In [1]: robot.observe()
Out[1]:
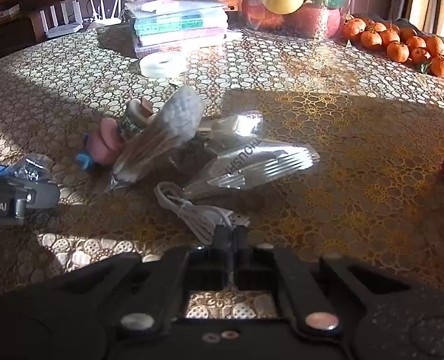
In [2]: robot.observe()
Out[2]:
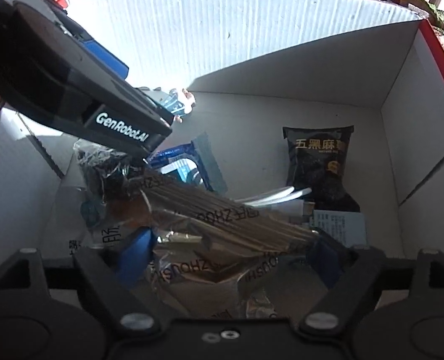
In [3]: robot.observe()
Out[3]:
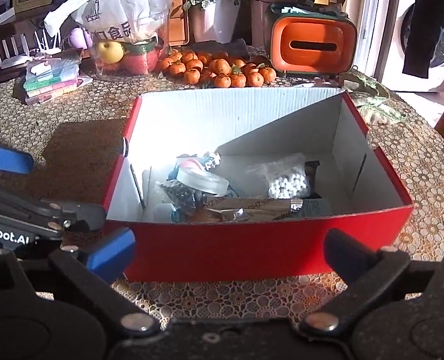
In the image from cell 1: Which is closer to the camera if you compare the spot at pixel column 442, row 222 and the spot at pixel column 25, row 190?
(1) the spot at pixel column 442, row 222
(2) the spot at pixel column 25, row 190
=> 2
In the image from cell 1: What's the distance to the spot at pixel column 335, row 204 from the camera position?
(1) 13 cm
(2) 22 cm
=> 2
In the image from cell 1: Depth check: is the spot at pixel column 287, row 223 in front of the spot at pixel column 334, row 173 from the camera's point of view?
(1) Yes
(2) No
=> 1
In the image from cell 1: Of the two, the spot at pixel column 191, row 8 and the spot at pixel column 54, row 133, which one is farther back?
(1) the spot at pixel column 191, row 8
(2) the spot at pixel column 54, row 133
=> 1
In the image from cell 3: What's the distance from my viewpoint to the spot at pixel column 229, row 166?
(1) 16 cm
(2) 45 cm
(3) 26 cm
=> 2
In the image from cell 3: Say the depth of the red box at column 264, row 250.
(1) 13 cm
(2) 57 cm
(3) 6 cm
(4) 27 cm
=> 4
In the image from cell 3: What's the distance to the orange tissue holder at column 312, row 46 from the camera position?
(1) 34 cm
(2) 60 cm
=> 2
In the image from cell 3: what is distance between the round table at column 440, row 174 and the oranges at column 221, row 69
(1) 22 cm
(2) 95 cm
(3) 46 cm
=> 3
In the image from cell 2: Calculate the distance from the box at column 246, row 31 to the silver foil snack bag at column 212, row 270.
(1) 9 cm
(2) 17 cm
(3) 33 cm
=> 2
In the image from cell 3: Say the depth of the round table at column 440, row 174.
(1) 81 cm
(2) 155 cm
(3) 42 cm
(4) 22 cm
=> 3
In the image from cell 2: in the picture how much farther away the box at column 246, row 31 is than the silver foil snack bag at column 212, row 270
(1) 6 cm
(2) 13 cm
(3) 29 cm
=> 1
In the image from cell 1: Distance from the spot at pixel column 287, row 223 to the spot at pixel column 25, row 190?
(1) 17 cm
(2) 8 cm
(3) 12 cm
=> 1
